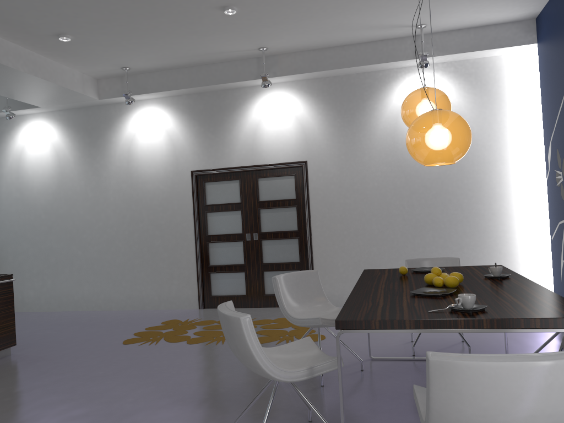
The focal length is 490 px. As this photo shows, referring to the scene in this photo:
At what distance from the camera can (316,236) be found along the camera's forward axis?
685cm

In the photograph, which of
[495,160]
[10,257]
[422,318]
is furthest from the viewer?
[10,257]

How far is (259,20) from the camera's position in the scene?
5.47 metres

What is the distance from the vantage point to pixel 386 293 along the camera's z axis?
2.95 m

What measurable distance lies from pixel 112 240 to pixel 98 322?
4.58 ft

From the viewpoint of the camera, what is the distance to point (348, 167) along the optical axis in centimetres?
674

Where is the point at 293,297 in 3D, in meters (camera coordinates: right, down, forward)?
(0.10, 0.72, 4.12)

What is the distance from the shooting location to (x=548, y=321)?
209 centimetres

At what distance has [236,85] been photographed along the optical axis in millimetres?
6966

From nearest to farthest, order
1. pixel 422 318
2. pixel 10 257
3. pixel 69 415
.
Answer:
pixel 422 318 < pixel 69 415 < pixel 10 257

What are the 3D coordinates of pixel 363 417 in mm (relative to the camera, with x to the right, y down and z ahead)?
(512, 1290, 3055)

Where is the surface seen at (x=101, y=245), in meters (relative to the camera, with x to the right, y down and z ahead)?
(-2.82, 0.54, 7.63)

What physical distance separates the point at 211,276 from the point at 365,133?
305 centimetres

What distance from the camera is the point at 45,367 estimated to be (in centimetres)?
463

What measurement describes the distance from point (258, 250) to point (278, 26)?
10.1 ft

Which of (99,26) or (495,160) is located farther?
(495,160)

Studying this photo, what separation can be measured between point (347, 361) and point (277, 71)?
4.06 metres

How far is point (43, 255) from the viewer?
7.87 m

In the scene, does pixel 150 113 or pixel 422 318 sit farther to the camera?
pixel 150 113

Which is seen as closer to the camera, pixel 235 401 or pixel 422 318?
pixel 422 318

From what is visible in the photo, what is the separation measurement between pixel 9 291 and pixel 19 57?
2743mm

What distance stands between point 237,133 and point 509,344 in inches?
176

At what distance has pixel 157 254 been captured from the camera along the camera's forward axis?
7404mm
